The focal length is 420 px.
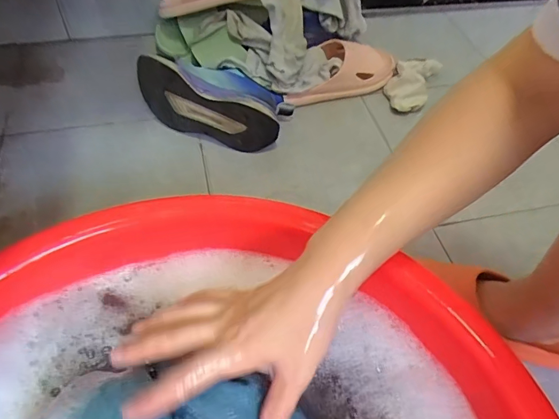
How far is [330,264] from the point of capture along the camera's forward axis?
0.294 meters

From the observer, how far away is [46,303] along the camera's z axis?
37.0 centimetres

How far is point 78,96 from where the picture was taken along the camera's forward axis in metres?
0.773

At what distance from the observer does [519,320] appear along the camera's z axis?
0.430 metres

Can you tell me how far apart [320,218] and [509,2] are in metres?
0.912

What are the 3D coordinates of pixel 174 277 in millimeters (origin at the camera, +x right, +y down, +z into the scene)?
(-99, 64, 395)

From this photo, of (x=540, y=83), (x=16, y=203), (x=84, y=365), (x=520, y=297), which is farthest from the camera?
(x=16, y=203)

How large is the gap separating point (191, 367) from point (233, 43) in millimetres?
578

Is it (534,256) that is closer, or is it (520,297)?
(520,297)

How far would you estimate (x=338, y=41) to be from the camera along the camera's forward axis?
74.3 cm

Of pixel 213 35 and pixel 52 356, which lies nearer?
pixel 52 356

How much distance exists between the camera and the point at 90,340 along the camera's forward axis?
0.347m

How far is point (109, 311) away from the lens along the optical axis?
371 millimetres

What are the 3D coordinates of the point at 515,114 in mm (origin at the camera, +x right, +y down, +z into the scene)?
(159, -64, 281)

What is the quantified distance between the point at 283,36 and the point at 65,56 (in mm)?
468

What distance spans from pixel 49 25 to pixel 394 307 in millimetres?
905

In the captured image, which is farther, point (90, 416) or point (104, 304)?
point (104, 304)

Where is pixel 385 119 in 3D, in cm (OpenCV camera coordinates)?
(18.2, -15.5, 72.1)

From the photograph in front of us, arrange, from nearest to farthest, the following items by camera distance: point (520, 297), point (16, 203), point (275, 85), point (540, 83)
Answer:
1. point (540, 83)
2. point (520, 297)
3. point (16, 203)
4. point (275, 85)

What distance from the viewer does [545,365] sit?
47.0 centimetres

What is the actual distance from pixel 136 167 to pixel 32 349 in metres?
0.340

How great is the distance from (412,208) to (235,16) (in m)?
0.565

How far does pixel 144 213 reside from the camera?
0.377 meters
